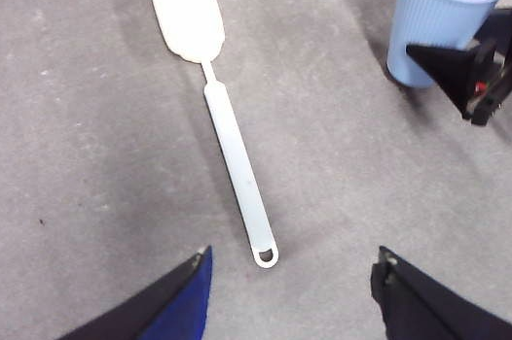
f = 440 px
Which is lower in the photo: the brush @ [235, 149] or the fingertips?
The fingertips
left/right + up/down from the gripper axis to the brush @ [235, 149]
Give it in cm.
5.0 cm to the left and 3.8 cm down
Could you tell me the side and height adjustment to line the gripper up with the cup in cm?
11.5 cm to the right and 7.2 cm up
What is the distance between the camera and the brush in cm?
Roughly 36.8 cm
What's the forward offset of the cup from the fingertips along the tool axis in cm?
Roughly 25.3 cm
